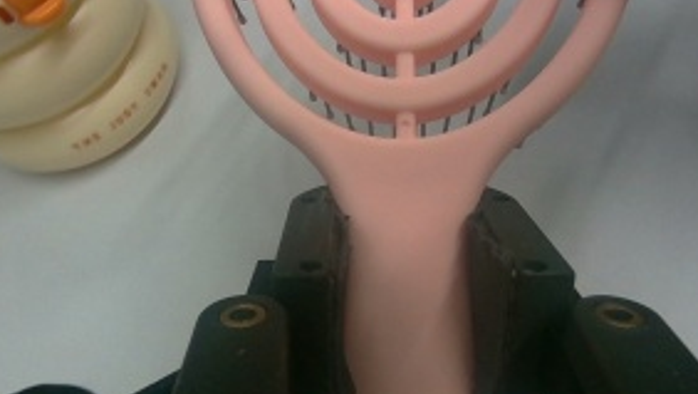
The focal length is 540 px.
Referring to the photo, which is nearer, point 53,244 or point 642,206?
point 642,206

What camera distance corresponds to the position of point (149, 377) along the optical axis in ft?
0.620

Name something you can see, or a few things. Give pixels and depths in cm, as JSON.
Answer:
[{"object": "cream container", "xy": [8, 53], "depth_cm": 18.0}]

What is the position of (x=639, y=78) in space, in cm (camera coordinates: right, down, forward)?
(11.7, -4.8, 21.7)

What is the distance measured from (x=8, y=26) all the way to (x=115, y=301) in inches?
4.04

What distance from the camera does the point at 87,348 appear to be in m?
0.198

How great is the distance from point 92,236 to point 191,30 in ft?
0.378

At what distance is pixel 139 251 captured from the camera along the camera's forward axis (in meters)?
0.215

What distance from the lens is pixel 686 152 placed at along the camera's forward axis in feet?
0.651

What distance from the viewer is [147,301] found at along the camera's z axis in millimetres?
204

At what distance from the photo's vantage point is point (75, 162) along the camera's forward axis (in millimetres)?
226

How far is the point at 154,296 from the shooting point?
0.204m

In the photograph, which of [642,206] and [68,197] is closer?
[642,206]

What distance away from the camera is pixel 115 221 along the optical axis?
224 millimetres

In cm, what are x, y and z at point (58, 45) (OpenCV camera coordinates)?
(-10.2, -5.3, 18.7)

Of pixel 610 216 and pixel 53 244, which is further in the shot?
pixel 53 244

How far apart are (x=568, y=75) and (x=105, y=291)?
0.611ft

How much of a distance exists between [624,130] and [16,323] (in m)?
0.249
